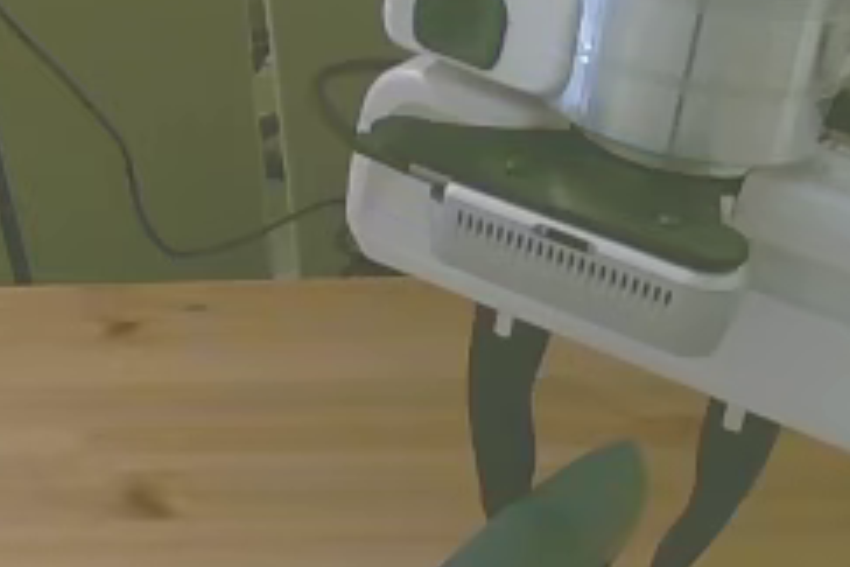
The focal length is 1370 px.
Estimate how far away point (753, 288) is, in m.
0.385
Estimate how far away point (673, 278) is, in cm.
39.7
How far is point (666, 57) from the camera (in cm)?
34.2
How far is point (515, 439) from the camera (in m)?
0.474
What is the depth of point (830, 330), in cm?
37.8
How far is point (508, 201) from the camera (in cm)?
41.5
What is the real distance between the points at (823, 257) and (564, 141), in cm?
8.0
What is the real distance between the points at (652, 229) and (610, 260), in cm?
1.6
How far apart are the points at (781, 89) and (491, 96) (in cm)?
8.4
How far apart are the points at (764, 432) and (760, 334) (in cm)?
3.7
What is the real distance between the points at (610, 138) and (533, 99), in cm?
2.7
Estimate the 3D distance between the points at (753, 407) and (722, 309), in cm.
3.5
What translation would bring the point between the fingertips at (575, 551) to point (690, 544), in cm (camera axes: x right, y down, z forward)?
3.3, -0.8, -4.2
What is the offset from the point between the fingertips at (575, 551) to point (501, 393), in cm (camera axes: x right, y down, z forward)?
-2.7, -5.6, -2.8
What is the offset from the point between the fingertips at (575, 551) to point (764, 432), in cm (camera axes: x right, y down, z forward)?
4.9, -4.5, -7.3
